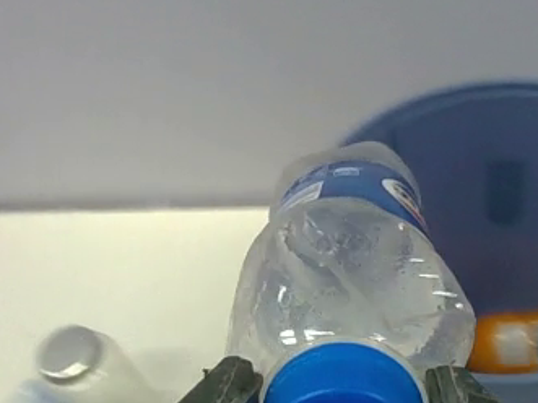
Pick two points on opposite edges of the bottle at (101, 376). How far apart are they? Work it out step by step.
Actual size ≈ 5.8 cm
Opposite edges: (71, 400), (127, 358)
Apparent size = √((127 − 71)² + (400 − 358)²) = 70 px
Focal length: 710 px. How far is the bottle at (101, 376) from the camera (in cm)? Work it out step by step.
Depth = focal length × actual size ÷ apparent size = 710 × 5.8 ÷ 70 = 58.8 cm
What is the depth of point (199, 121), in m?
0.763
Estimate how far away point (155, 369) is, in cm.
72.7
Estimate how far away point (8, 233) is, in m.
0.893
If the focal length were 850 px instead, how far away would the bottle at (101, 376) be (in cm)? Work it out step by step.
Depth = focal length × actual size ÷ apparent size = 850 × 5.8 ÷ 70 = 70.4 cm
